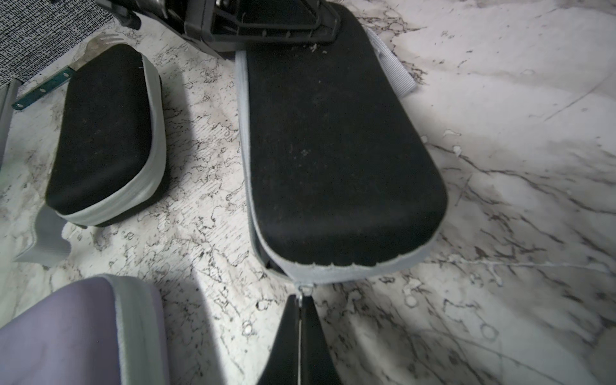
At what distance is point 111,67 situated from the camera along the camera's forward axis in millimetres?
204

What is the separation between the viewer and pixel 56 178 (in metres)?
0.15

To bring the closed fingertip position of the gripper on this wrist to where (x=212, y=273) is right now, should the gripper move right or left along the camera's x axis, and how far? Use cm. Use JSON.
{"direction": "left", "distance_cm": 5.5}

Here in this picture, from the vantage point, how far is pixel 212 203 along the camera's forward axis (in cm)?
15.8

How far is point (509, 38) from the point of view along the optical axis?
144 mm

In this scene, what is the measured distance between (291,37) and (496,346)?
174 millimetres

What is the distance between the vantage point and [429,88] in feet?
0.48

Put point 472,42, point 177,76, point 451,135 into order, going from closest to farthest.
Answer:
point 451,135, point 472,42, point 177,76

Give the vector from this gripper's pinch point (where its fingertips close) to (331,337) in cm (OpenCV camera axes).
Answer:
(1.5, 1.7, 0.9)

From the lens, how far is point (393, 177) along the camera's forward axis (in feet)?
0.28

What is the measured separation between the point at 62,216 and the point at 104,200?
36 millimetres

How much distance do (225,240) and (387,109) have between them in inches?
4.73

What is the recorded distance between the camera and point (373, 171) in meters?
0.09

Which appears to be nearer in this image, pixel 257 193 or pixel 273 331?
pixel 257 193

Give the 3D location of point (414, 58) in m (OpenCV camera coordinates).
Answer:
(0.086, -0.089, 0.161)

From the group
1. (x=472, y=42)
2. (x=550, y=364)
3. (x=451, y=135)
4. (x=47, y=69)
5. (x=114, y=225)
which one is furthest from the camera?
(x=47, y=69)

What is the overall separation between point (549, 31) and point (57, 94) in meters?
0.58

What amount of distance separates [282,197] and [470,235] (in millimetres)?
93

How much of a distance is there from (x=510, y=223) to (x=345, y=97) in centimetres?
9.7

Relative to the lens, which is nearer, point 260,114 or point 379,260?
point 379,260

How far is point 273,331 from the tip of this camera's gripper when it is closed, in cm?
2.9

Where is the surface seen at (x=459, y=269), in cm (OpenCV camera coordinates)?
(7.4, 3.6, 10.0)

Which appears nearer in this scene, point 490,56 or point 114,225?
point 490,56

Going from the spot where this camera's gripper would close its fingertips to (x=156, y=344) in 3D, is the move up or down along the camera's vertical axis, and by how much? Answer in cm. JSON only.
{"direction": "down", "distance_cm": 2.2}

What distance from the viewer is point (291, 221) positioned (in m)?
0.08

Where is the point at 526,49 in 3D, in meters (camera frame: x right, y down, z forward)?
(0.145, -0.081, 0.137)

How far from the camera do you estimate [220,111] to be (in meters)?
0.20
